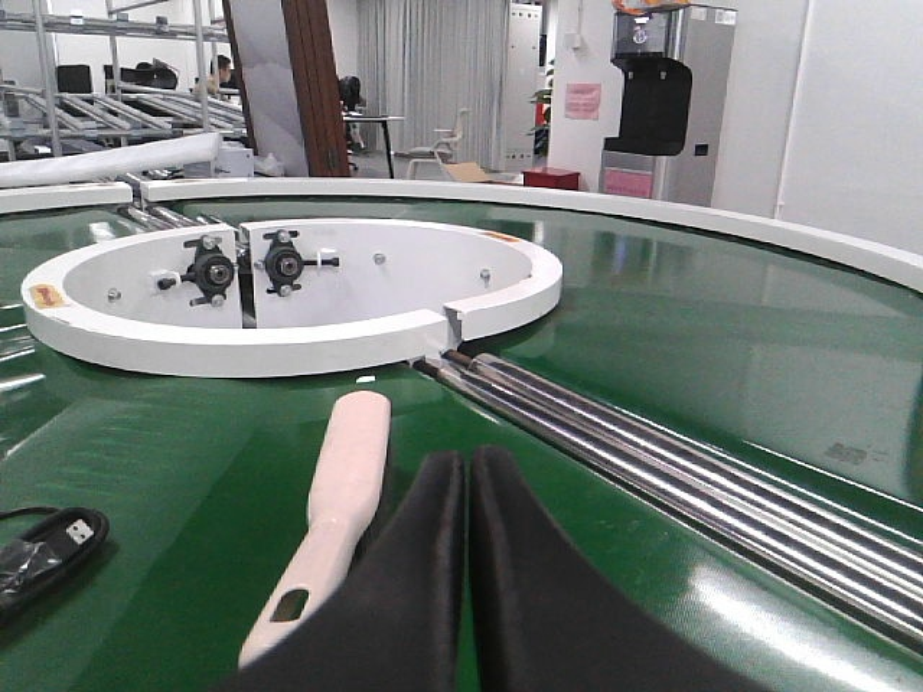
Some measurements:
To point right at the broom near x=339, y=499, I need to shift 5.9 centimetres to the left and 14.0 centimetres down.
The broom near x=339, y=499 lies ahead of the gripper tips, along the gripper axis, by 19.9 centimetres.
